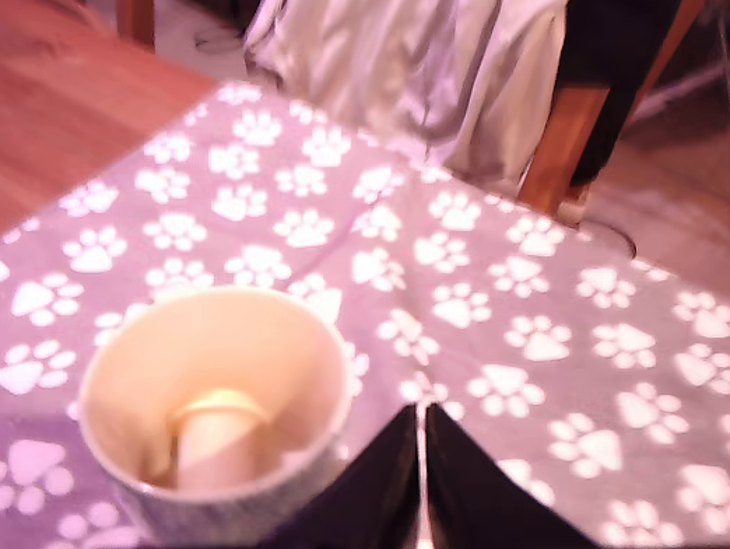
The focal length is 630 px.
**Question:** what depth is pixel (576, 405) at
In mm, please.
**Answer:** approximately 296 mm

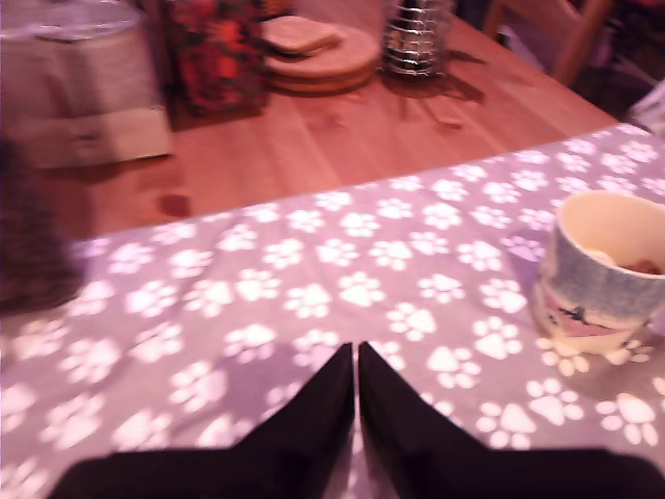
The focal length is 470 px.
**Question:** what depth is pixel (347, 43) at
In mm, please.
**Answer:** approximately 651 mm

